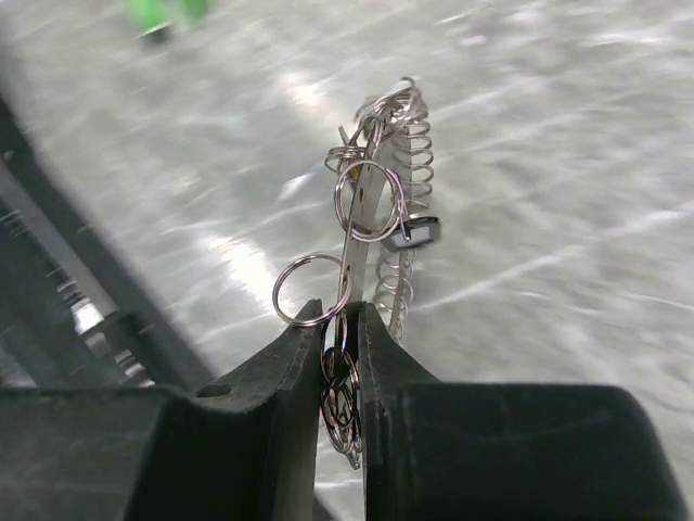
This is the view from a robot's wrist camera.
**Question:** How much more distant from the viewpoint is the spot at [236, 178] than the spot at [294, 410] in inches?
**Answer:** 7.7 in

**Question:** distance camera the spot at [653, 325]
Answer in inches.
**Answer:** 9.3 in

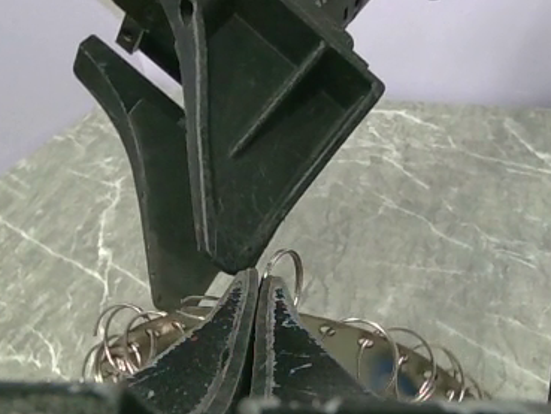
**Question:** How much more distant from the viewpoint is the spot at [502, 308] than the spot at [274, 316] in inches?
**Answer:** 13.4 in

**Question:** distance camera the spot at [362, 353]
Answer in inches.
**Answer:** 16.9 in

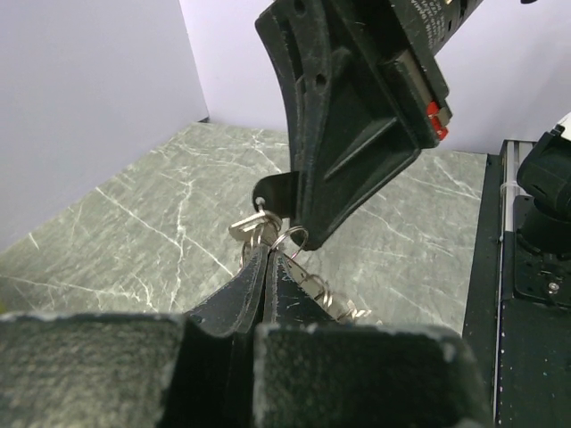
**Question:** How much more distant from the viewpoint is the spot at [260, 107] than the spot at [217, 183] in inches?
**Answer:** 7.7 in

**Question:** distance camera the spot at [234, 20]
Answer in inches.
**Answer:** 30.1 in

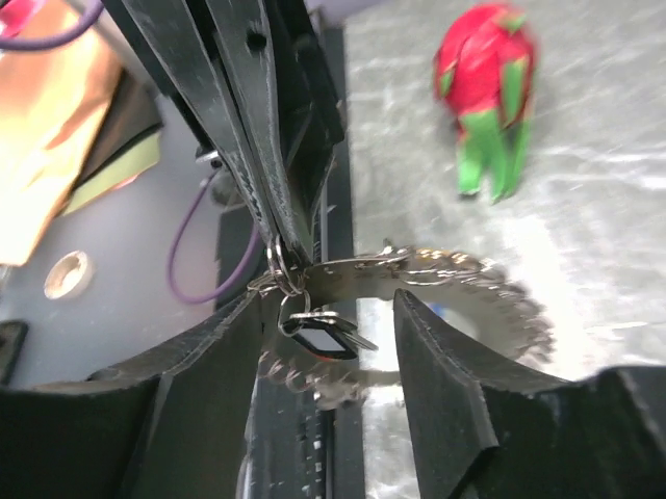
**Question:** How much more distant from the viewpoint is the spot at [551, 136] than the spot at [162, 442] in inches?
**Answer:** 12.5 in

**Question:** distance camera the spot at [298, 54]
Answer in inches.
**Answer:** 6.8 in

